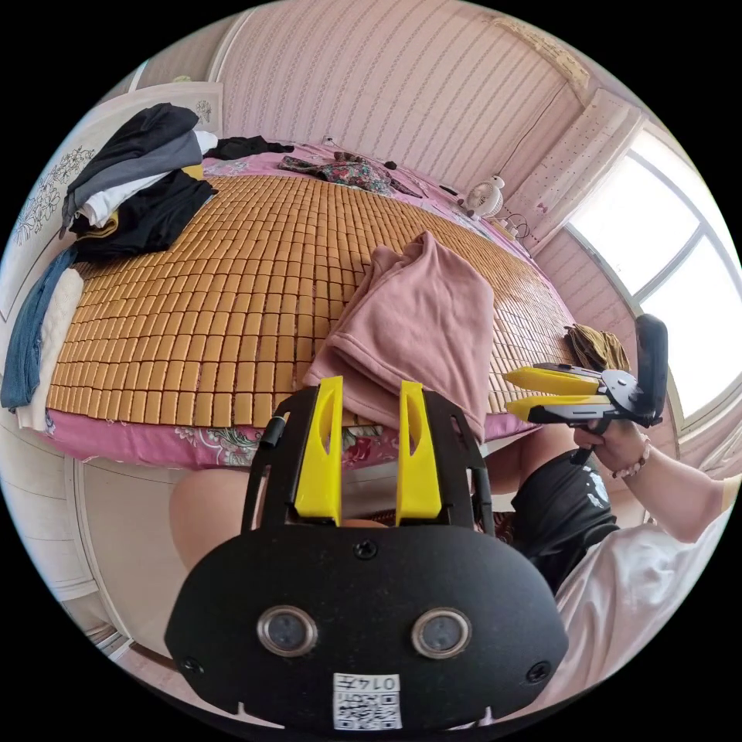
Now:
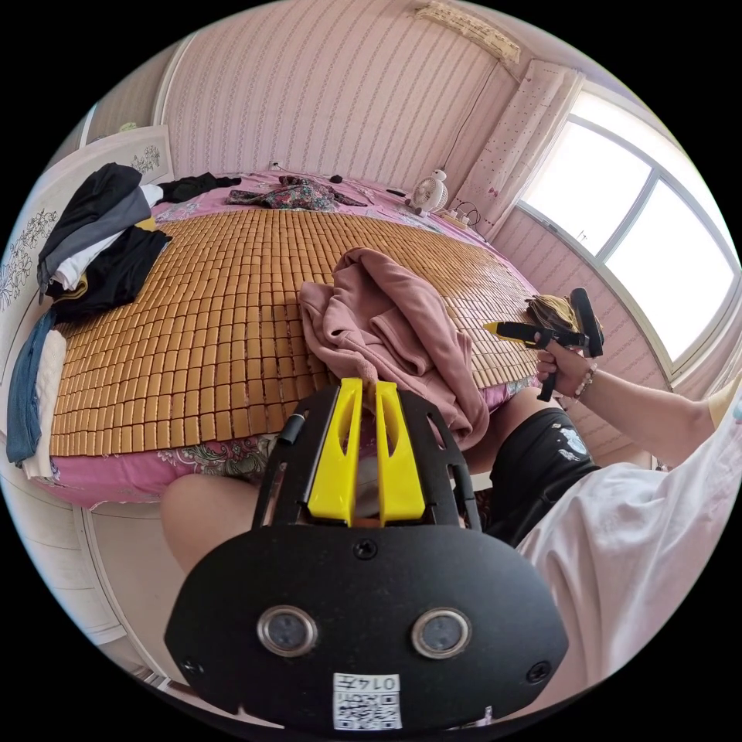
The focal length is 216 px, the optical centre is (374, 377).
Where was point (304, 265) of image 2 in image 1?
[361, 245]
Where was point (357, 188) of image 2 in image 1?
[411, 178]
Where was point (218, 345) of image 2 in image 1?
[264, 314]
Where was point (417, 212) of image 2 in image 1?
[469, 215]
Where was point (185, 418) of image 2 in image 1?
[215, 393]
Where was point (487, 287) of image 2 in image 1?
[531, 306]
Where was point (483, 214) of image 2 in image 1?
[531, 229]
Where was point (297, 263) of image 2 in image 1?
[355, 242]
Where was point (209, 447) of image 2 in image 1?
[242, 432]
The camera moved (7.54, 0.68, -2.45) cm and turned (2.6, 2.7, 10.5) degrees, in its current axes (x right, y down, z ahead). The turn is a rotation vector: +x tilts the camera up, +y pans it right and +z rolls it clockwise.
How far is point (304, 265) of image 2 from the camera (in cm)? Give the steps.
Same point in image 1: (361, 245)
Lens distortion: too large to triangulate
Depth by eye ≈ 49.5 cm
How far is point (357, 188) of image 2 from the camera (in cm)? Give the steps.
Same point in image 1: (411, 178)
Lens distortion: too large to triangulate
Depth by eye ≈ 119.7 cm
